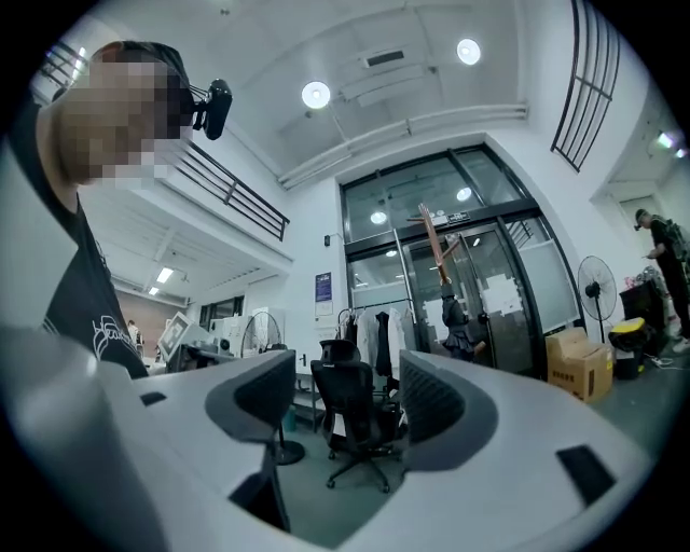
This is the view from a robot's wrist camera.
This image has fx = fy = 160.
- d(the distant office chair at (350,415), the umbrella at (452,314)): 3 ft
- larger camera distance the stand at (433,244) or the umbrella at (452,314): The stand
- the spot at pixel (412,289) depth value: 7 ft
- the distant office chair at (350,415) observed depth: 3 ft
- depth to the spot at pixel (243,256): 7 ft
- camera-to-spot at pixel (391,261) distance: 8 ft
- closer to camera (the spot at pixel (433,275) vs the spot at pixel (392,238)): The spot at pixel (433,275)
